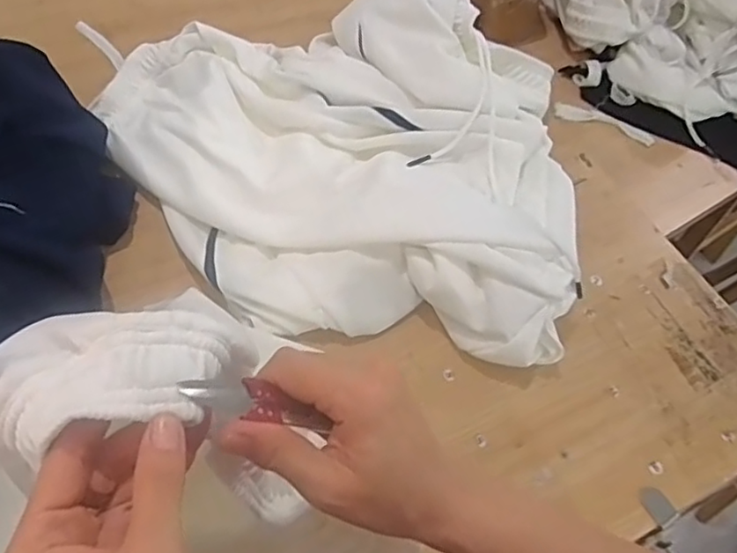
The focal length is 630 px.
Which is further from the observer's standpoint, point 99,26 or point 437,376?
point 99,26

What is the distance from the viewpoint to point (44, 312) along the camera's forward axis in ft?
1.62

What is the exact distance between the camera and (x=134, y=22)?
76.1 centimetres

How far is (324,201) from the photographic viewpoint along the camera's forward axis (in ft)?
1.99

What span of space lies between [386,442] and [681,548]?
48.06 inches

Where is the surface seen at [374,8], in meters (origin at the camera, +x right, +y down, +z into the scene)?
(0.007, -0.303, 0.682)

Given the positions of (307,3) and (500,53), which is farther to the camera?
(307,3)

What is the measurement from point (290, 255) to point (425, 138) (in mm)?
193

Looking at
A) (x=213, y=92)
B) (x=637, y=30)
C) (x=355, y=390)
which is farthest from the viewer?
(x=637, y=30)

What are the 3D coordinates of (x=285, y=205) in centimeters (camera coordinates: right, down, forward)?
(-8.2, -7.0, 60.7)

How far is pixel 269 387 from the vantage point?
0.30m

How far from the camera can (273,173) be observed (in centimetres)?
62.9

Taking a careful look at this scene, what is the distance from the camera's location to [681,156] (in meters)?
0.83

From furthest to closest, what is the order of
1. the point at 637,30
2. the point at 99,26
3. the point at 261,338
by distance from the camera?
the point at 637,30
the point at 99,26
the point at 261,338

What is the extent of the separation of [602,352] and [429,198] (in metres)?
0.21

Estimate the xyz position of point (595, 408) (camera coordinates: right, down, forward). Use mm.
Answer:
(199, 113, 590)

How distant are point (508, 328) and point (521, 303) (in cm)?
2.5

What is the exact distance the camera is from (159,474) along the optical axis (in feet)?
0.84

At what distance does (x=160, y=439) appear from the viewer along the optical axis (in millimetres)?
265

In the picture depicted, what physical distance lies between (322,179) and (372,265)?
4.37 inches

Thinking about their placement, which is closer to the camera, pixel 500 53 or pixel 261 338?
pixel 261 338

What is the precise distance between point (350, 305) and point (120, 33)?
1.576 feet

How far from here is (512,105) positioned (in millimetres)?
668
